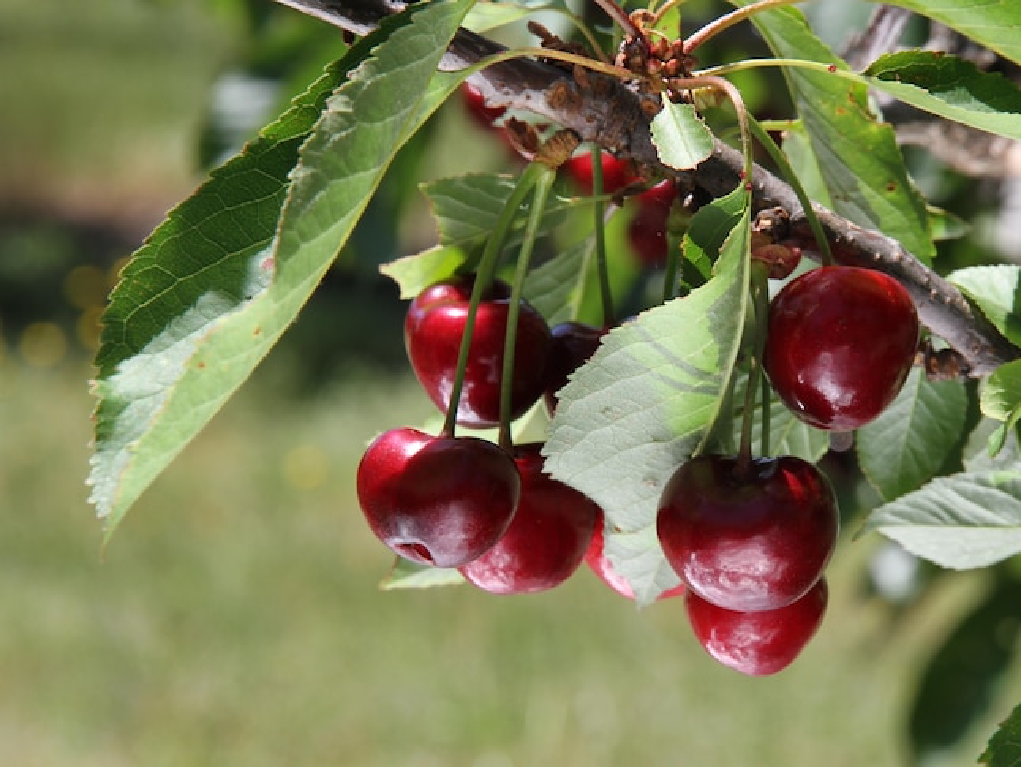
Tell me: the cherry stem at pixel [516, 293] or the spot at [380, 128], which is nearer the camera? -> the spot at [380, 128]
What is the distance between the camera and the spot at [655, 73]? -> 0.285 m
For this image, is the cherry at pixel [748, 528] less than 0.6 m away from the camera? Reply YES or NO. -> YES
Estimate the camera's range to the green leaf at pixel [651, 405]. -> 0.274 m
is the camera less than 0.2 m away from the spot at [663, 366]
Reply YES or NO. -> NO
